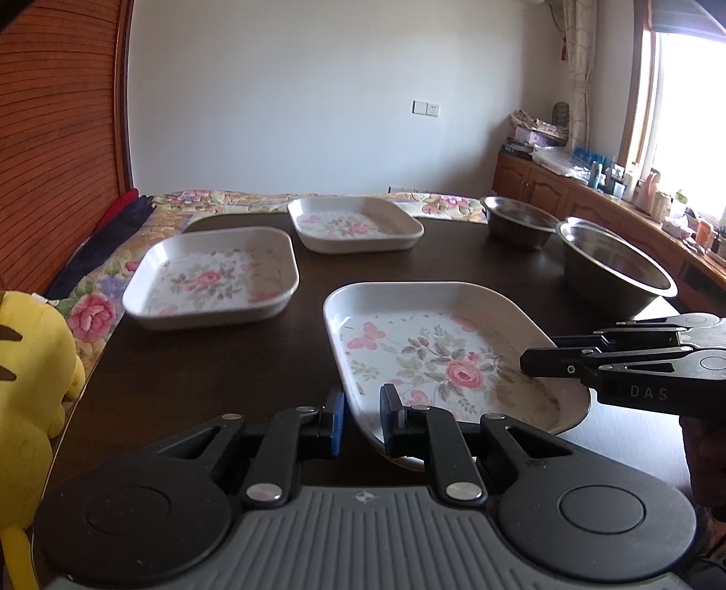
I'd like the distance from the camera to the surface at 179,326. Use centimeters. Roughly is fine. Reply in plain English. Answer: From the viewpoint of this photo, the surface at 179,326 is 22 centimeters away.
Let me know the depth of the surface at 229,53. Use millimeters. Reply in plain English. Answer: Measured from the camera, the surface at 229,53 is 1389 millimeters away.
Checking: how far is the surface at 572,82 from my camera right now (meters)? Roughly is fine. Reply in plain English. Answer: The surface at 572,82 lies at roughly 1.46 meters from the camera.
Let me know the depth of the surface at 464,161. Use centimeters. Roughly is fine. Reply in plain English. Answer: The distance from the camera to the surface at 464,161 is 207 centimeters.
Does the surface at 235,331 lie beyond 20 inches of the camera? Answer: No.
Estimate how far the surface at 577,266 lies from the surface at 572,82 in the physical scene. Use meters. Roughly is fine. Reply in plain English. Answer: The segment joining the surface at 572,82 and the surface at 577,266 has a length of 2.12 meters.
